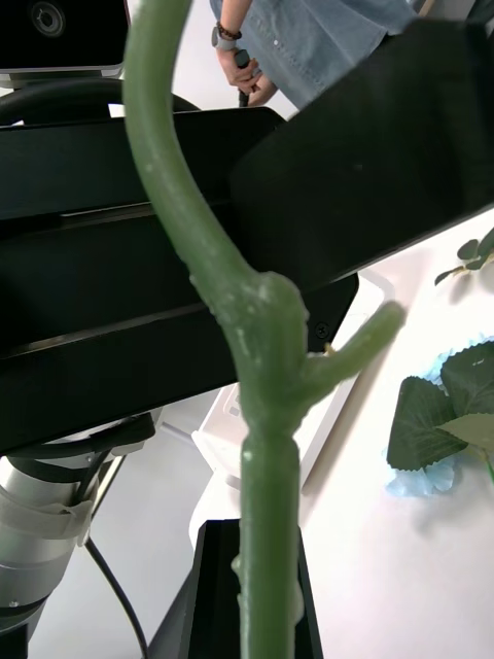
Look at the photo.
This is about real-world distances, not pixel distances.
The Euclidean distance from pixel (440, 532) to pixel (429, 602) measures 0.057 m.
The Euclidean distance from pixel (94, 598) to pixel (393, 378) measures 2.540 m.
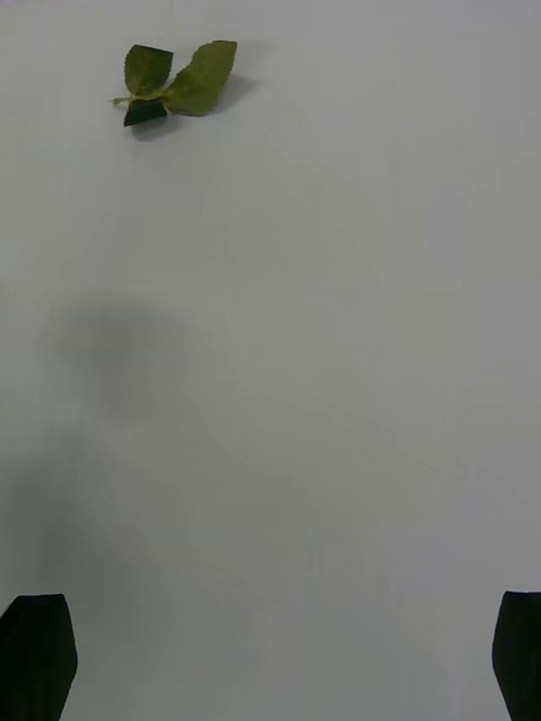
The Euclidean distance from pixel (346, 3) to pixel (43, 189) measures 0.271 m.
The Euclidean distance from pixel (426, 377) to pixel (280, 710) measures 0.214 m.
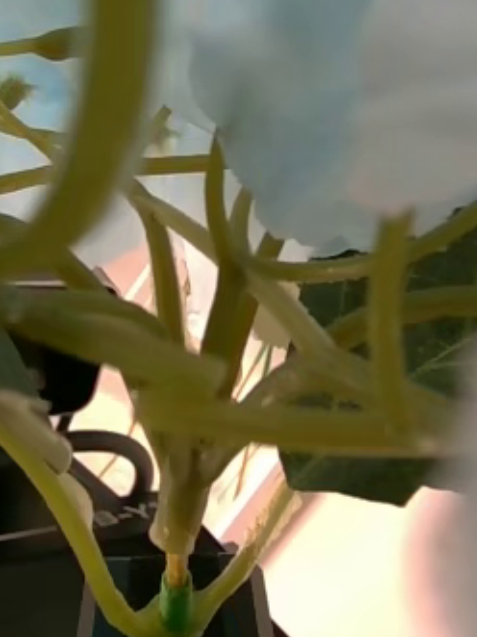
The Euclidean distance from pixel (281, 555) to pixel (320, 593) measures 0.054 m.
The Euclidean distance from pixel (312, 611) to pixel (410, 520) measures 0.096 m.
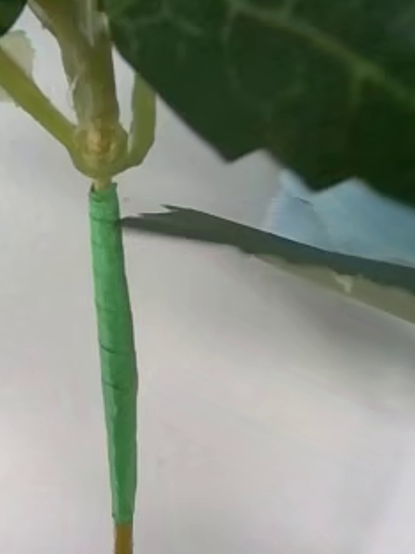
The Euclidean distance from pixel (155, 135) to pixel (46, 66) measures 0.028 m.
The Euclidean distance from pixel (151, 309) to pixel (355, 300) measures 0.048 m.
